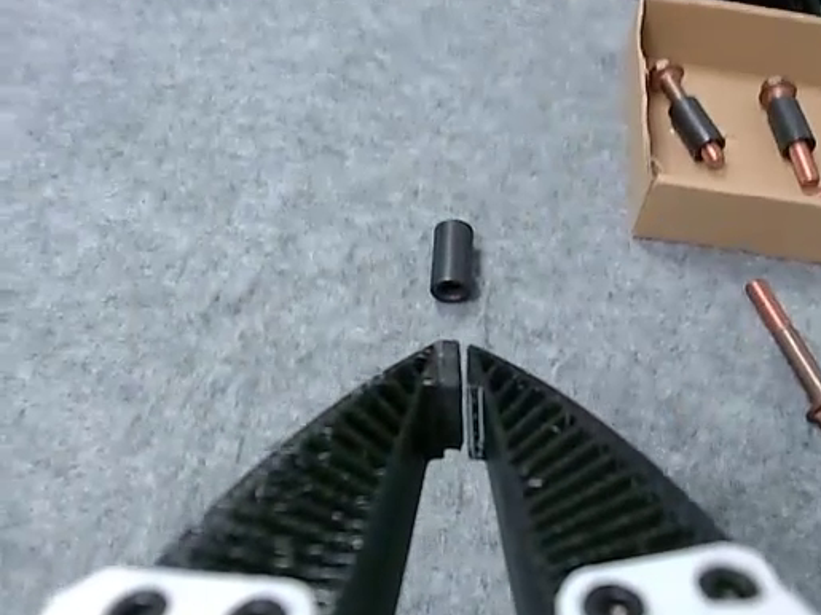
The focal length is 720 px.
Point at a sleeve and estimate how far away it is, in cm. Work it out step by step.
Position in the image: (451, 258)
Edges: (453, 219), (453, 301)
Span in the image = 301 - 219 = 82 px
True span ~ 3.7 cm
Distance from the camera = focal length * true span / span in the image = 720 * 3.7 / 82 = 32.5 cm
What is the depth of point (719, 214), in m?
0.325
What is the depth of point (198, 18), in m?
0.453
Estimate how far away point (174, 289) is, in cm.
32.5
